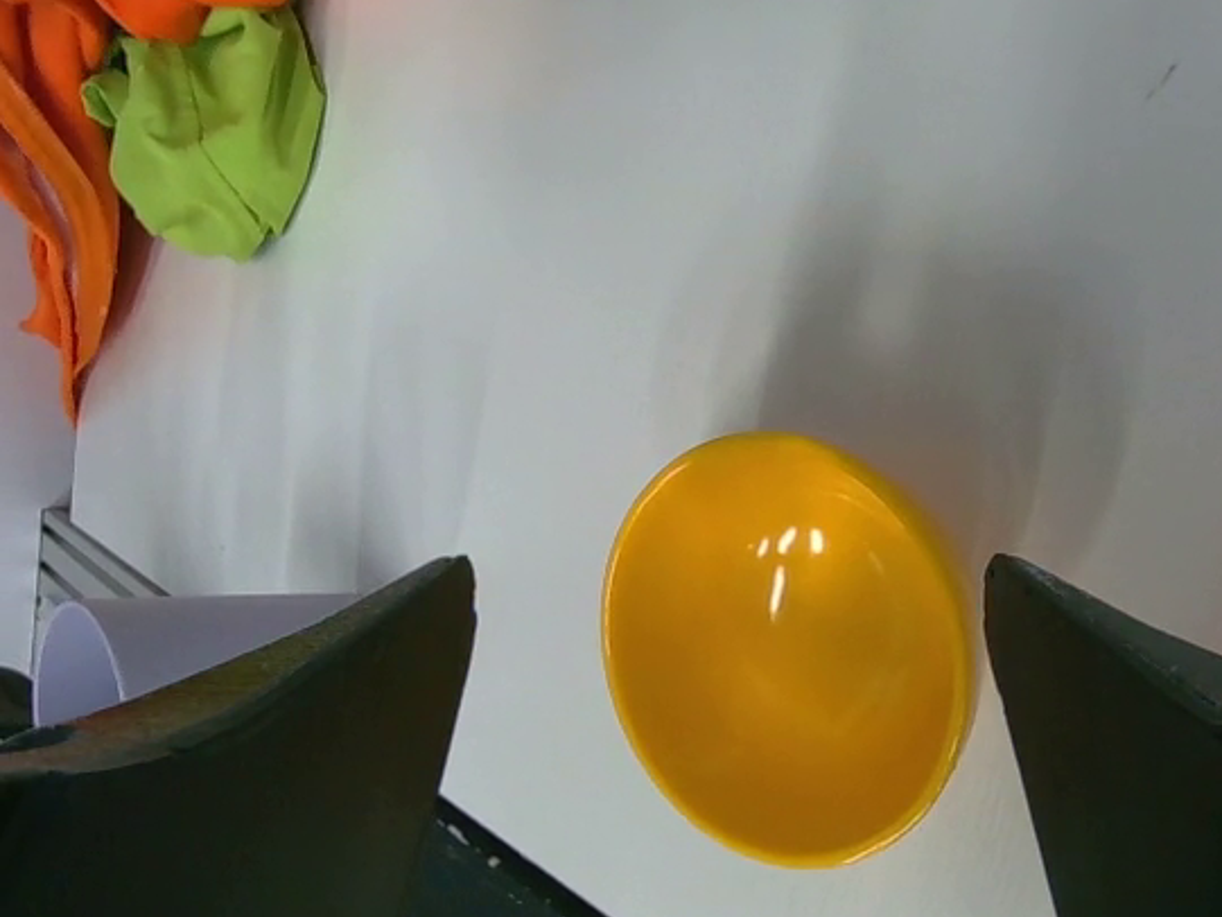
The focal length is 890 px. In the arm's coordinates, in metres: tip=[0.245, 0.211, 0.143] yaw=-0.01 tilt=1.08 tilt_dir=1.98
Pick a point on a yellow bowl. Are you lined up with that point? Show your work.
Yellow bowl: pixel (791, 635)
Spot straight below the gripper: (914, 560)
Gap right in the picture ≈ -0.057 m
Gap up in the picture ≈ -0.026 m
Picture right, in the arm's axes = (cos(yaw), sin(yaw)) = (cos(-0.01), sin(-0.01)) = (1.000, -0.010)
Picture up, in the arm's axes = (-sin(yaw), cos(yaw)) = (0.010, 1.000)
Move = gap right * picture right + gap up * picture up = -0.057 * (1.000, -0.010) + (-0.026) * (0.010, 1.000) = (-0.057, -0.025) m
New position = tip + move = (0.245, 0.211) + (-0.057, -0.025) = (0.188, 0.186) m
Distance to move = sqrt((-0.057)^2 + (-0.025)^2) = 0.062 m
Lined up (within 0.02 m)? 0.062 >= 0.02, so no
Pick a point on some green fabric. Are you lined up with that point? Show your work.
Green fabric: pixel (213, 116)
Spot straight below the gripper: (914, 560)
Gap right in the picture ≈ -0.342 m
Gap up in the picture ≈ 0.200 m
Picture right, in the arm's axes = (cos(yaw), sin(yaw)) = (cos(-0.01), sin(-0.01)) = (1.000, -0.010)
Picture up, in the arm's axes = (-sin(yaw), cos(yaw)) = (0.010, 1.000)
Move = gap right * picture right + gap up * picture up = -0.342 * (1.000, -0.010) + 0.200 * (0.010, 1.000) = (-0.340, 0.203) m
New position = tip + move = (0.245, 0.211) + (-0.340, 0.203) = (-0.095, 0.414) m
Distance to move = sqrt((-0.340)^2 + 0.203^2) = 0.396 m
Lined up (within 0.02 m)? 0.396 >= 0.02, so no
